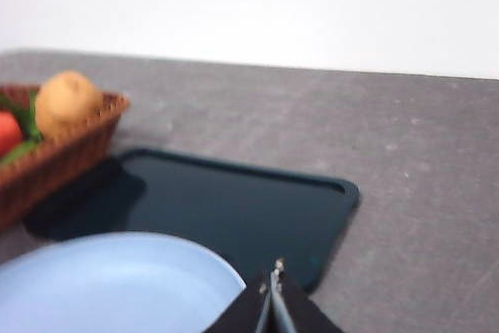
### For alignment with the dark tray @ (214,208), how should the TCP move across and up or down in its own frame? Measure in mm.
The in-plane displacement from the gripper axis to the dark tray @ (214,208) amounts to 49 millimetres left and 81 millimetres down.

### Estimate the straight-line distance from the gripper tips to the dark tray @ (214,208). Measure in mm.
From the fingertips, the distance to the dark tray @ (214,208) comes to 267 millimetres.

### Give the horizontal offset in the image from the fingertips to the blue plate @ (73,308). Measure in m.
To line the gripper up with the blue plate @ (73,308), it needs to move 0.133 metres left.

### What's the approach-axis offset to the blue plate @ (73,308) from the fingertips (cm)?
Along where the gripper points, the separation between its tips and the blue plate @ (73,308) is 14.4 centimetres.

